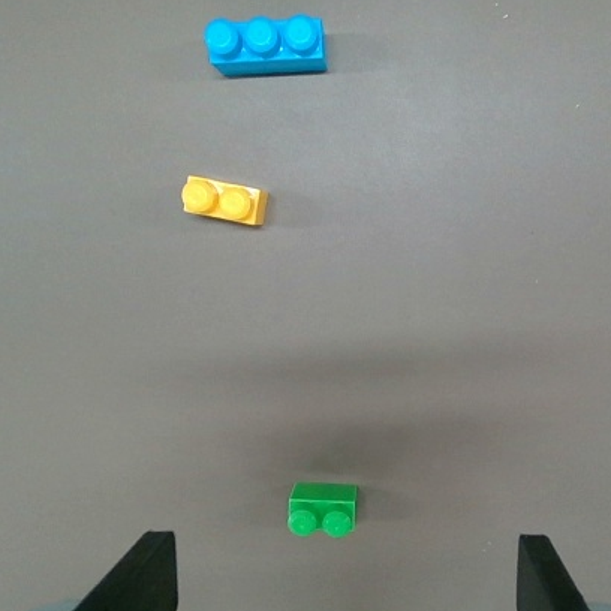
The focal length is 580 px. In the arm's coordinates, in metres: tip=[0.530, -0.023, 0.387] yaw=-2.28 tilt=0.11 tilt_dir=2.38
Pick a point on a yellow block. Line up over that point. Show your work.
Yellow block: at (210, 198)
Where the gripper would land: (377, 310)
Offset right in the picture: about -0.136 m
Offset up in the picture: about 0.106 m
Picture right, in the arm's axes = (cos(yaw), sin(yaw)) = (cos(-2.28), sin(-2.28)) = (-0.651, -0.759)
Picture up, in the arm's axes = (-sin(yaw), cos(yaw)) = (0.759, -0.651)
Move = offset right * picture right + offset up * picture up = -0.136 * (-0.651, -0.759) + 0.106 * (0.759, -0.651) = (0.169, 0.034) m
New position = tip + move = (0.530, -0.023) + (0.169, 0.034) = (0.699, 0.011) m
Distance to move = sqrt(0.169^2 + 0.034^2) = 0.172 m
Lined up already (within 0.02 m)? 0.172 >= 0.02, so no
